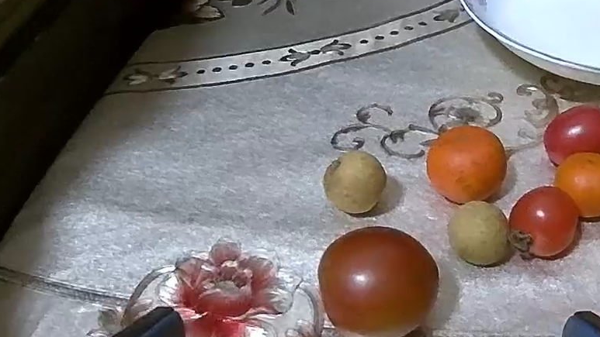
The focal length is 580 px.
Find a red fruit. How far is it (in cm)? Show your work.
Position in the image: (543, 221)
Edge pixels: (544, 186), (544, 257)
Apparent span = 257 − 186 = 71 px
True span ≈ 2.8 cm
Distance = focal length × true span / apparent span = 580 × 2.8 / 71 = 22.9 cm
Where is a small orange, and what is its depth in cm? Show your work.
Position in the image: (466, 165)
Edge pixels: (426, 165), (506, 165)
Apparent span = 506 − 426 = 80 px
True span ≈ 3.4 cm
Distance = focal length × true span / apparent span = 580 × 3.4 / 80 = 24.6 cm
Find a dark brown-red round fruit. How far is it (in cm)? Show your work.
Position in the image: (375, 277)
Edge pixels: (318, 284), (438, 284)
Apparent span = 438 − 318 = 120 px
True span ≈ 4.1 cm
Distance = focal length × true span / apparent span = 580 × 4.1 / 120 = 19.8 cm
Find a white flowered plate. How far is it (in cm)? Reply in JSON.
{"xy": [594, 8], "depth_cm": 34.9}
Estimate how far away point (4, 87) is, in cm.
26.0
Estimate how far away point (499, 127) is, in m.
0.289
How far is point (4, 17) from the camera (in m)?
0.261
